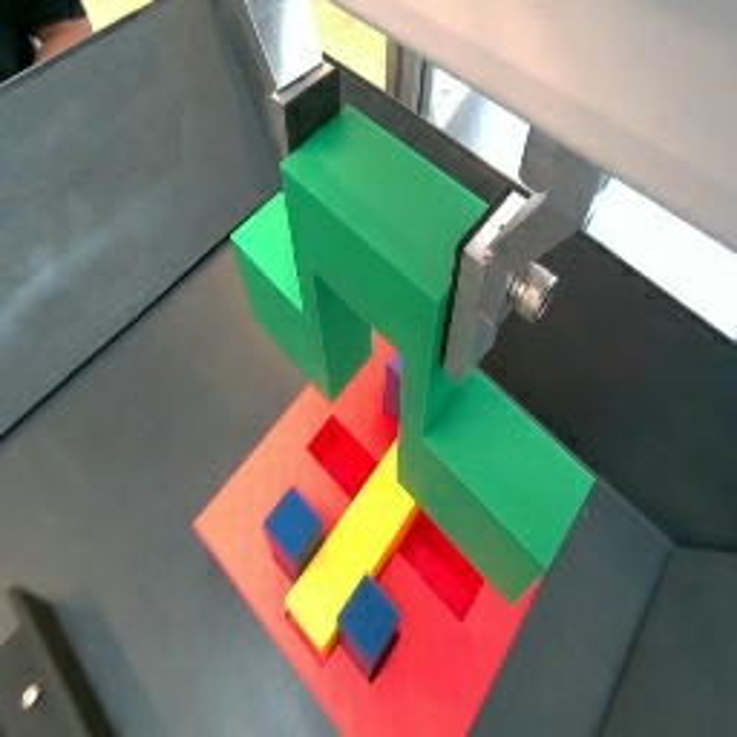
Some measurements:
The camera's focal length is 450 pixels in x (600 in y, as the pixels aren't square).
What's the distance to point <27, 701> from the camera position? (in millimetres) 349 millimetres
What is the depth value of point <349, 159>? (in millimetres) 138 millimetres
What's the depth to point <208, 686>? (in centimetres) 36.3 centimetres
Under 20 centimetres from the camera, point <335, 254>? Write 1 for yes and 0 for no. 1
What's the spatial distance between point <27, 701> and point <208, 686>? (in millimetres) 137 millimetres
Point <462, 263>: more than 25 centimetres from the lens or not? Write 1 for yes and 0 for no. 0
